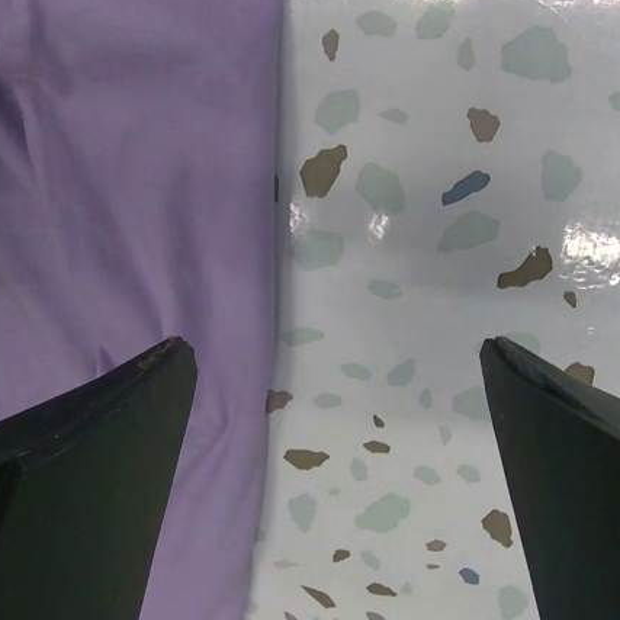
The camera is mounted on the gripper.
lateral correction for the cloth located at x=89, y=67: Left.
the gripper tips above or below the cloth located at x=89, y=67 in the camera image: Below.
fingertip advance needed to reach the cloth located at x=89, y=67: 8.9cm.
